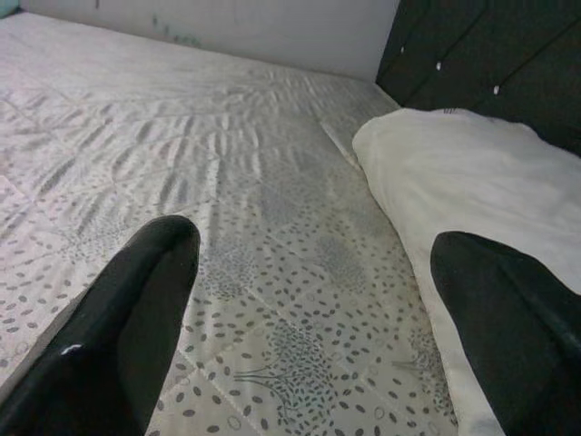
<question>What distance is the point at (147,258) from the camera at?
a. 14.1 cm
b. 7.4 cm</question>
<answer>b</answer>
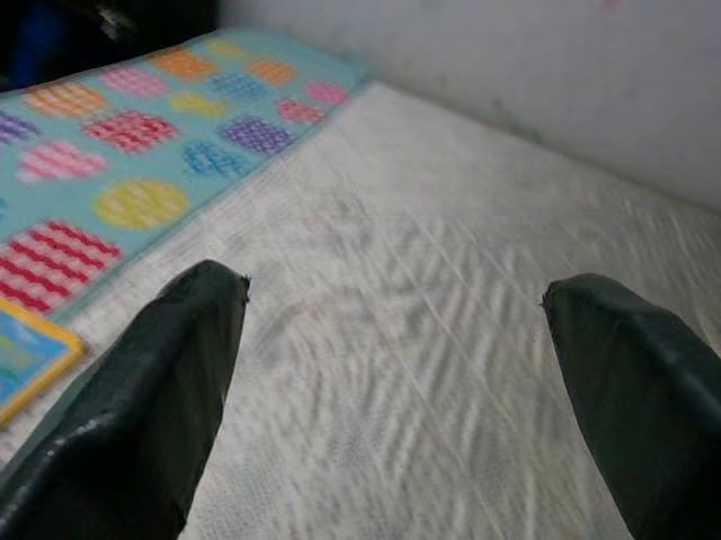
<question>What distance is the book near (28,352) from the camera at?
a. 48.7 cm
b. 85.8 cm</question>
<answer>a</answer>
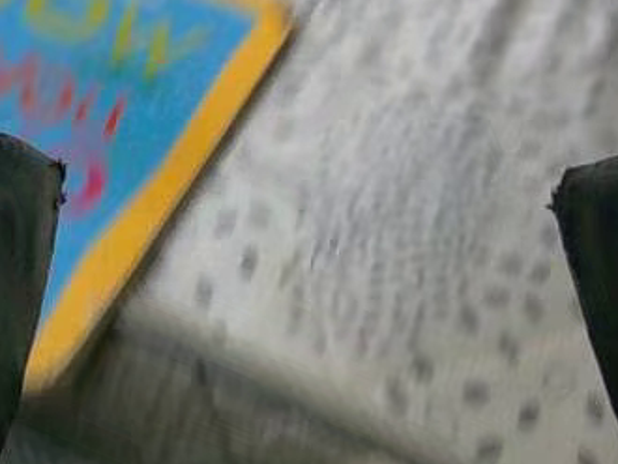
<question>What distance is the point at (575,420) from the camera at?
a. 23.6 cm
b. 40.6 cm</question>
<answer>a</answer>
